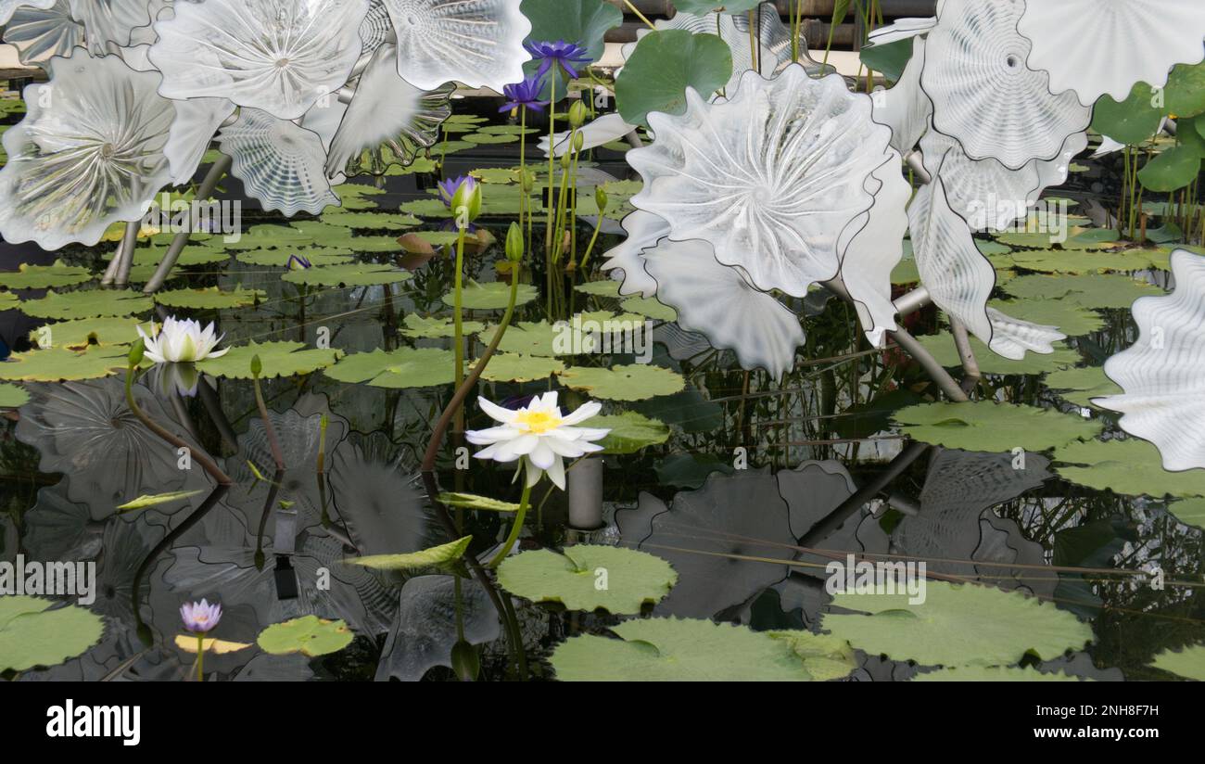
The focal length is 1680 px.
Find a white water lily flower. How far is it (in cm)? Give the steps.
Position in the image: (538, 437)
Edges: (465, 438), (610, 430)
Span in the image = √((610 − 465)² + (438 − 430)²) = 145 px
True span ≈ 16.2 cm
Depth = focal length × true span ÷ span in the image = 1680 × 16.2 ÷ 145 = 187.7 cm
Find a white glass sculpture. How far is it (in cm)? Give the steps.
Position in the image: (766, 175)
Edges: (633, 199), (895, 156)
Span in the image = √((895 − 633)² + (199 − 156)²) = 266 px
True span ≈ 36.2 cm
Depth = focal length × true span ÷ span in the image = 1680 × 36.2 ÷ 266 = 228.6 cm
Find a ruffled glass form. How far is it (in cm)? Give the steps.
Position in the image: (386, 120)
Edges: (336, 176), (449, 83)
Span in the image = √((449 − 336)² + (176 − 83)²) = 146 px
True span ≈ 23.7 cm
Depth = focal length × true span ÷ span in the image = 1680 × 23.7 ÷ 146 = 272.7 cm
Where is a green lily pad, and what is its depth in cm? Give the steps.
Position in the image: (956, 627)
Edges: (823, 619), (1091, 631)
Span in the image = √((1091 − 823)² + (631 − 619)²) = 268 px
True span ≈ 29.0 cm
Depth = focal length × true span ÷ span in the image = 1680 × 29.0 ÷ 268 = 181.8 cm
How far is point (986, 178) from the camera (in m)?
2.44
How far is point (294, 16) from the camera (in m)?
2.44
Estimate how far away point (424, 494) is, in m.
2.14
